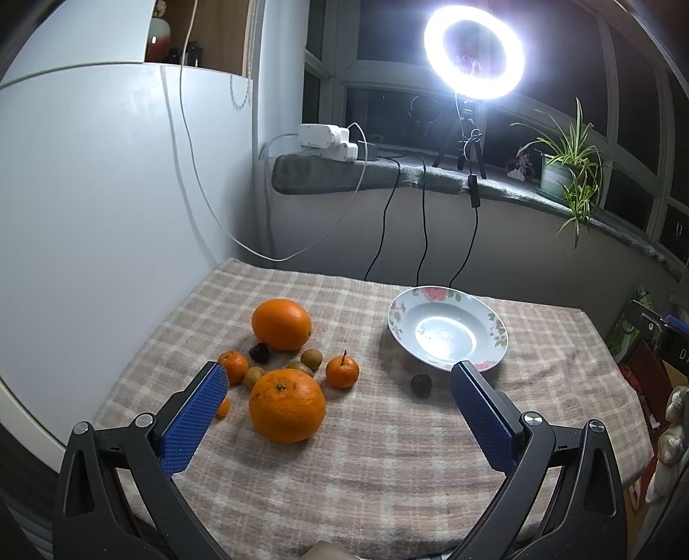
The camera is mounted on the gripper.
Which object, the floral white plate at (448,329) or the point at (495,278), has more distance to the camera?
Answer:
point at (495,278)
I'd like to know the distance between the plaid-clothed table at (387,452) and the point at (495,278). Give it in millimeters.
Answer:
510
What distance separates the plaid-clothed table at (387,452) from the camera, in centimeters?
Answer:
21.8
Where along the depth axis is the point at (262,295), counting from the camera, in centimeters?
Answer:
42.8
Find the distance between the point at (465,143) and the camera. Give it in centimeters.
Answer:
48.2
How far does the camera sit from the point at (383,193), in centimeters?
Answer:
52.7
